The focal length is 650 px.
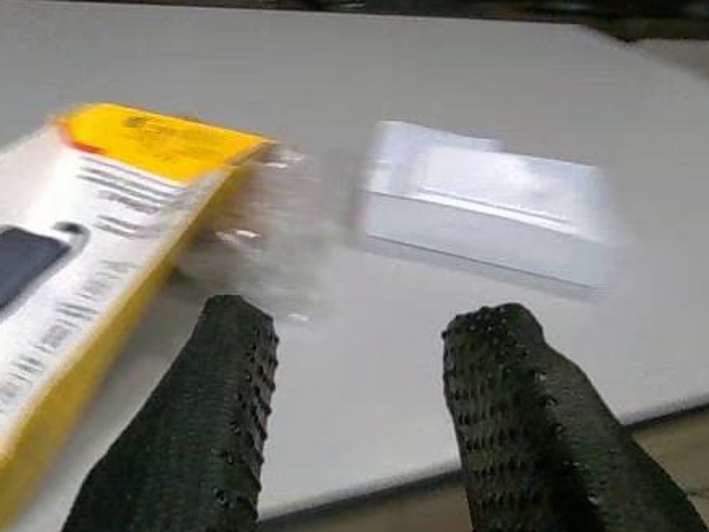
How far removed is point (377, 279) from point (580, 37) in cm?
67.9

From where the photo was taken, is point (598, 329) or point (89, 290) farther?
point (598, 329)

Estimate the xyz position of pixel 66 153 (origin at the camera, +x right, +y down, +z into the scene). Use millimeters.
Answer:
(-122, -47, 271)

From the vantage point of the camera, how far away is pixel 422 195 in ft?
1.16

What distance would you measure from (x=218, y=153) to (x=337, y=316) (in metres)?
0.09

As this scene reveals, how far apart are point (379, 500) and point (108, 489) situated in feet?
0.58

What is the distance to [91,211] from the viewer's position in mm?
245

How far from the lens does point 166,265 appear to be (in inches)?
8.96

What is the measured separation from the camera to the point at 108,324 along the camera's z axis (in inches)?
7.97

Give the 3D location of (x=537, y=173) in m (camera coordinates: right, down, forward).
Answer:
(0.107, -0.054, 0.395)

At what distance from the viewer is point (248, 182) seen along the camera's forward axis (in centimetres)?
26.8

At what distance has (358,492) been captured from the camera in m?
0.22

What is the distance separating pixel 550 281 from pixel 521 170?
78mm

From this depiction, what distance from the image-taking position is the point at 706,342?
1.077 feet

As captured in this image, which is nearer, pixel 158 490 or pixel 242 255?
pixel 158 490

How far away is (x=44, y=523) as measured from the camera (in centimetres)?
18.9

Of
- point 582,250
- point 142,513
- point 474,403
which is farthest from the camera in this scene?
point 582,250

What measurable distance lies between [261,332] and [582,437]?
0.04 meters

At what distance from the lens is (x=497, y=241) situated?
35.0 cm

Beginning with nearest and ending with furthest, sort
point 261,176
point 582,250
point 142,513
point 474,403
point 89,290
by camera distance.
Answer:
point 142,513
point 474,403
point 89,290
point 261,176
point 582,250

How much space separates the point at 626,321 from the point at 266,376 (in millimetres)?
283

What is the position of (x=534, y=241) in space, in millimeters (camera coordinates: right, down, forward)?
(92, -12, 347)
